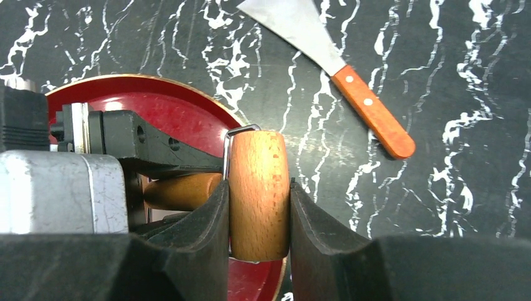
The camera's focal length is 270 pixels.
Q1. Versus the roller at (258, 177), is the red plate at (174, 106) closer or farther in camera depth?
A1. farther

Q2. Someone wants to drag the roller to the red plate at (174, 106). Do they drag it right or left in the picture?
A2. left

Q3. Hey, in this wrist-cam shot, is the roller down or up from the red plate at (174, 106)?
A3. down

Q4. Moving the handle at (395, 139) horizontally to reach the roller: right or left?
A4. left

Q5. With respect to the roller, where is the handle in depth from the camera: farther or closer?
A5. farther

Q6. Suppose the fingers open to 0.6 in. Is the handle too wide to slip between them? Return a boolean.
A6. True

